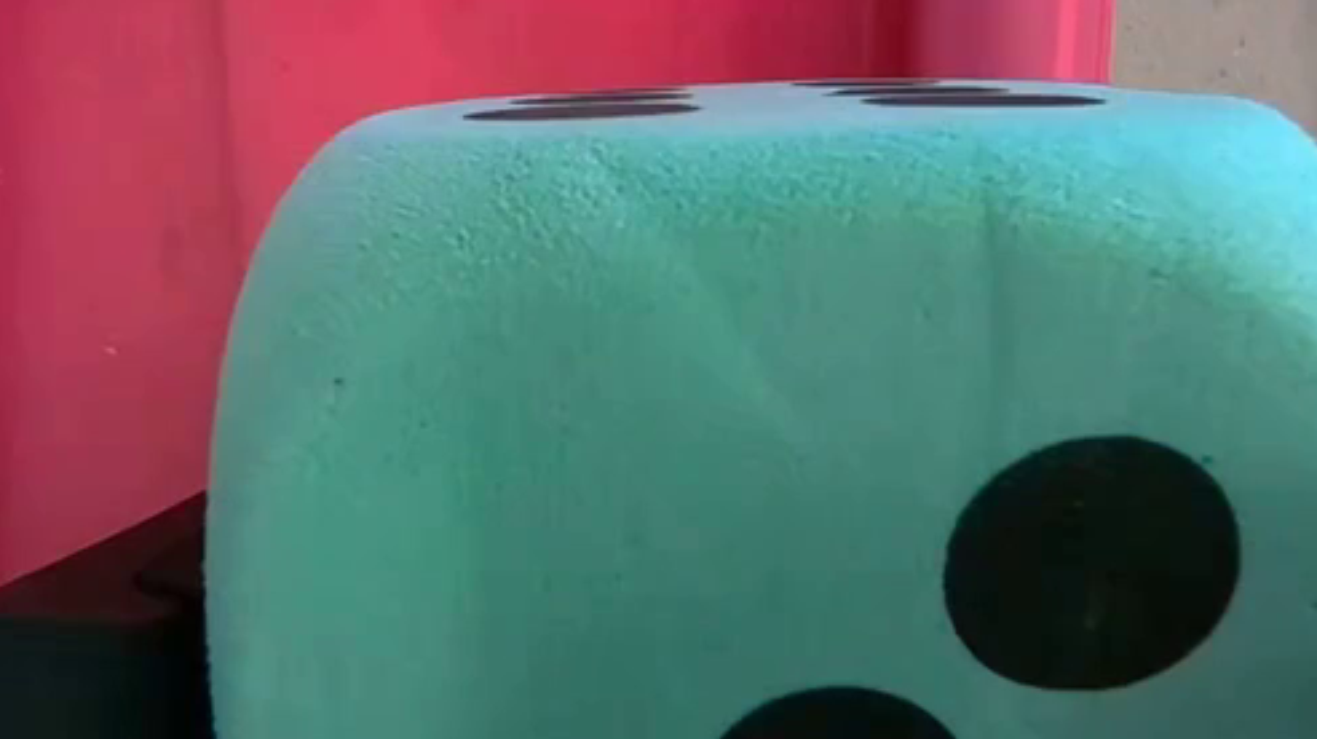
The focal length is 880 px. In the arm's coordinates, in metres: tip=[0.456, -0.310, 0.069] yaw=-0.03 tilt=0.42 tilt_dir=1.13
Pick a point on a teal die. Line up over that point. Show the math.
Teal die: at (825, 419)
Going straight down, the gripper lands at: (777, 429)
Error right in the image ≈ -0.013 m (as if seen from straight overhead; perspective puts the point's pixel right of the landing spot)
Error up in the image ≈ 0.009 m
Image right, in the arm's axes = (cos(yaw), sin(yaw)) = (cos(-0.03), sin(-0.03)) = (1.000, -0.030)
Image up, in the arm's axes = (-sin(yaw), cos(yaw)) = (0.030, 1.000)
Move = error right × image right + error up × image up = -0.013 × (1.000, -0.030) + 0.009 × (0.030, 1.000) = (-0.013, 0.009) m
Goal = tip + move = (0.456, -0.310) + (-0.013, 0.009) = (0.443, -0.301) m
Distance to move = √((-0.013)² + 0.009²) = 0.016 m
Lined up before moving (within 0.02 m)? 0.016 < 0.02, so yes
